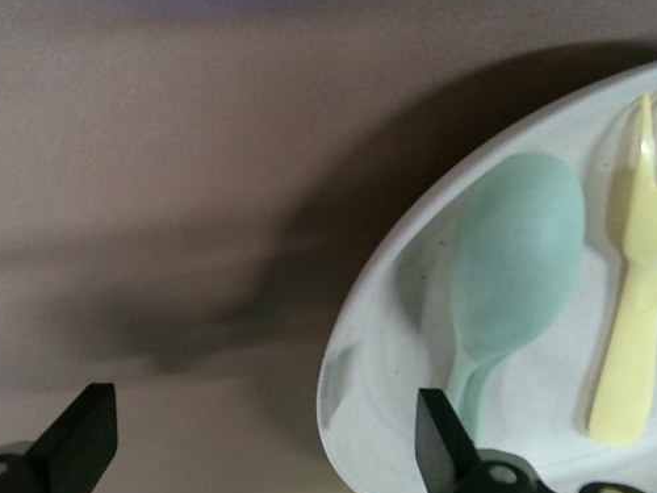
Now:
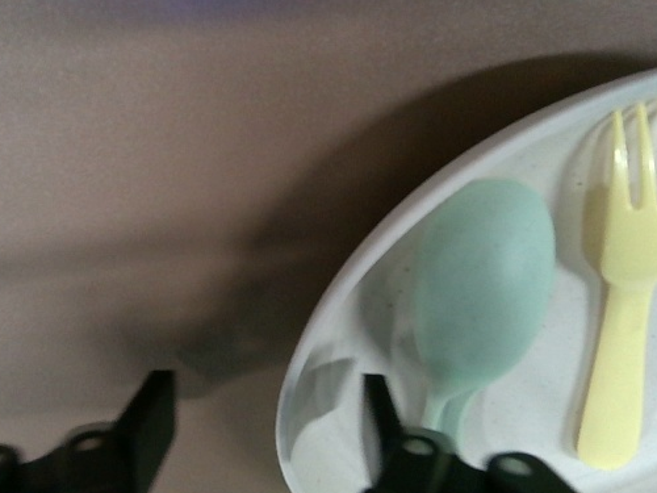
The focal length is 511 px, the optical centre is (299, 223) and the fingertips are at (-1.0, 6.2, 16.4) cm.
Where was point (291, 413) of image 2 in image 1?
[330, 385]
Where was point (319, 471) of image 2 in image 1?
[350, 435]
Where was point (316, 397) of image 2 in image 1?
[350, 368]
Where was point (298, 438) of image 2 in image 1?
[337, 409]
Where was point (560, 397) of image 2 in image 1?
[576, 374]
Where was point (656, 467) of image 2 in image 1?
out of view
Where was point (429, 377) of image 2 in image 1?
[456, 350]
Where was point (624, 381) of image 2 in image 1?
[638, 359]
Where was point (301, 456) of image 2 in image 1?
[337, 424]
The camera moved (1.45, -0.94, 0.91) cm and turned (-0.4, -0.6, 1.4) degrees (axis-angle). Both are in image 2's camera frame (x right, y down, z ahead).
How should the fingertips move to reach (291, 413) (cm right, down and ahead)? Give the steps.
In image 1: (330, 385)
Lens distortion: small
With the camera's turn undone = (330, 385) rotated by (0.4, 0.6, -1.4) degrees = (339, 380)
Shift in x = 339 - 291 = 48 px
Pixels from centre = 339 - 299 = 40 px
Depth = (focal length * move right - pixels from centre * move ahead) / shift = (511 * 1.45 - 40 * 0.91) / 48 = (740.95 - 36.4) / 48 = 704.55 / 48 = 14.7 cm
Right of the camera = (x - centre x) * depth / focal length = (291 - 299) * 14.7 / 511 = -0.2 cm
Down from the camera = (y - centre y) * depth / focal length = (413 - 223) * 14.7 / 511 = 5.5 cm
Offset = (right, down, depth) - fingertips = (-0.2, 5.5, 14.7) - (-1.0, 6.2, 16.4) = (0.8, -0.7, -1.7) cm
Between the fingers? yes
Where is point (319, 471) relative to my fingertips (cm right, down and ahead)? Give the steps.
In image 1: (350, 435)
Lens distortion: small
With the camera's turn undone = (350, 435) rotated by (0.4, 0.6, -1.4) degrees = (360, 430)
Shift in x = 360 - 319 = 41 px
Pixels from centre = 360 - 299 = 61 px
Depth = (focal length * move right - pixels from centre * move ahead) / shift = (511 * 1.45 - 61 * 0.91) / 41 = (740.95 - 55.51) / 41 = 685.44 / 41 = 16.7 cm
Right of the camera = (x - centre x) * depth / focal length = (319 - 299) * 16.7 / 511 = 0.7 cm
Down from the camera = (y - centre y) * depth / focal length = (471 - 223) * 16.7 / 511 = 8.1 cm
Offset = (right, down, depth) - fingertips = (0.7, 8.1, 16.7) - (-1.0, 6.2, 16.4) = (1.7, 1.9, 0.3) cm
Between the fingers? no
